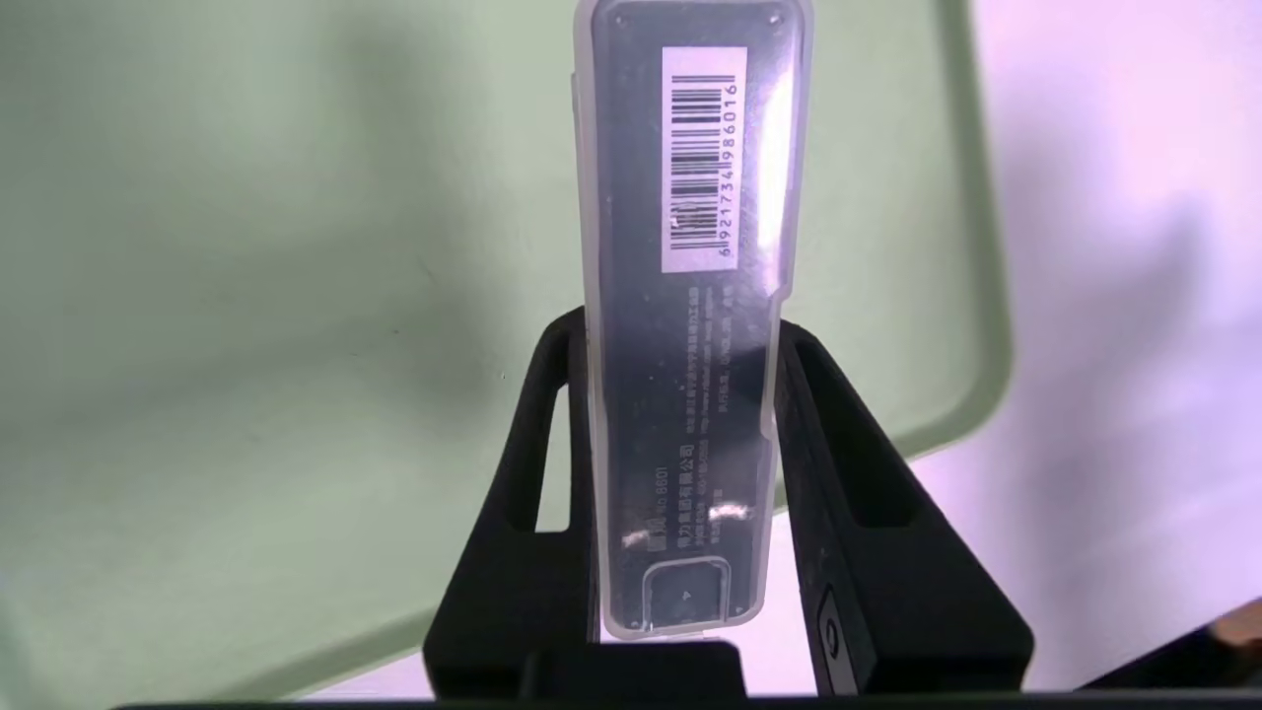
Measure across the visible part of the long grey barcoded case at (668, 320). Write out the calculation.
Physical size ≈ 4.1 cm
Edges: (587, 320), (780, 320)
Size in the image = 780 - 587 = 193 px
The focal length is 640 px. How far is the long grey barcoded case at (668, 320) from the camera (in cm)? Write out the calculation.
Distance from the camera = focal length · physical size / size in the image = 640 · 4.1 / 193 = 13.6 cm
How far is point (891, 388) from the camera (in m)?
0.265
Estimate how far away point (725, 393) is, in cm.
14.0
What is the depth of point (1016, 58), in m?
0.261
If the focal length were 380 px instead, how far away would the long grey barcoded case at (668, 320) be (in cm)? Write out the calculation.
Distance from the camera = focal length · physical size / size in the image = 380 · 4.1 / 193 = 8.1 cm
